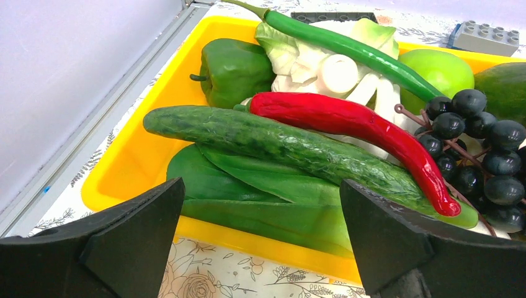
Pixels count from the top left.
Query: What is the position of the cucumber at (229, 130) relative to the gripper's fingertip point, as x, y, z in millimeters with camera axes x right, y up, z backward?
Result: -20, 33, -22
Query: where's the red chilli relative to the fingertips? xyz in millimeters, axes x right, y up, z backward
Result: 35, 48, -44
